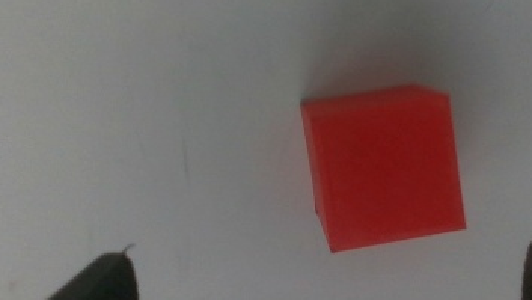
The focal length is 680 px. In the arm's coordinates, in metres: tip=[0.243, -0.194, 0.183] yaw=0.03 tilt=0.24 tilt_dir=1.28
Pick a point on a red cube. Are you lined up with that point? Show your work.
Red cube: pixel (382, 166)
Where the gripper would land: (299, 136)
Gap right in the picture ~ 0.026 m
Gap up in the picture ~ -0.005 m
Picture right, in the arm's axes = (cos(yaw), sin(yaw)) = (cos(0.03), sin(0.03)) = (1.000, 0.030)
Picture up, in the arm's axes = (-sin(yaw), cos(yaw)) = (-0.030, 1.000)
Move = gap right * picture right + gap up * picture up = 0.026 * (1.000, 0.030) + (-0.005) * (-0.030, 1.000) = (0.026, -0.004) m
New position = tip + move = (0.243, -0.194) + (0.026, -0.004) = (0.269, -0.198) m
Length of the move = sqrt(0.026**2 + (-0.004)**2) = 0.026 m
Lined up (within 0.02 m)? 0.026 >= 0.02, so no
